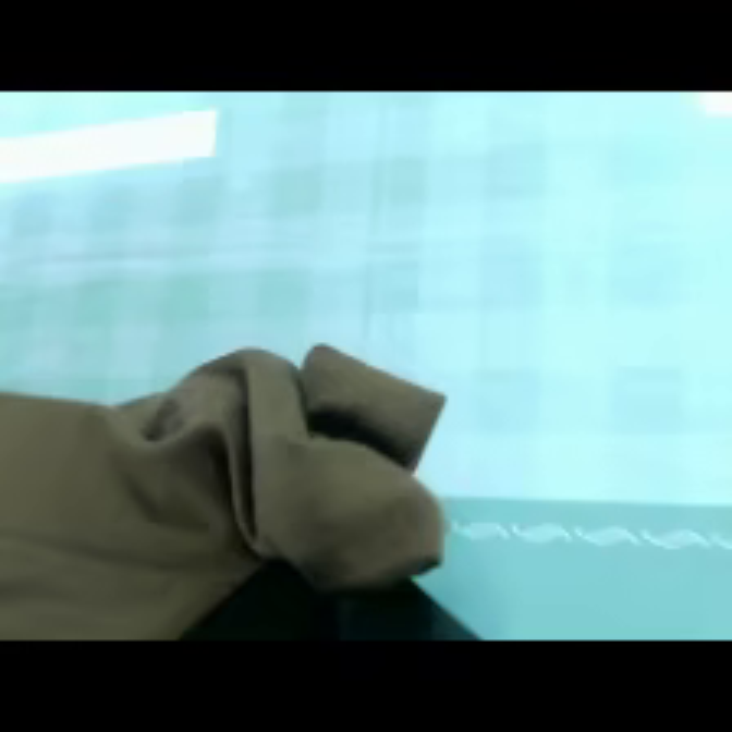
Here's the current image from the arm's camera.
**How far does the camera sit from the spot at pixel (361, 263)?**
Seen from the camera, the spot at pixel (361, 263) lies at a depth of 52.7 centimetres.

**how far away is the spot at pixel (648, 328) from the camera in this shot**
Relative to the camera, the spot at pixel (648, 328) sits at a depth of 45.3 centimetres.

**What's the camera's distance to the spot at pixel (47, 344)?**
The z-distance from the camera to the spot at pixel (47, 344) is 60.3 centimetres.

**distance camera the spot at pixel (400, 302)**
The camera sees the spot at pixel (400, 302) at a depth of 51.0 centimetres.

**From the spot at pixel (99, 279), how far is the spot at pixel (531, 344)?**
The distance separating the spot at pixel (99, 279) and the spot at pixel (531, 344) is roughly 34.1 centimetres.

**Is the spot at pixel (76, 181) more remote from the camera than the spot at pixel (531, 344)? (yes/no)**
Yes

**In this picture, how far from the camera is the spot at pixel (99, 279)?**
The estimated depth of the spot at pixel (99, 279) from the camera is 60.1 centimetres.

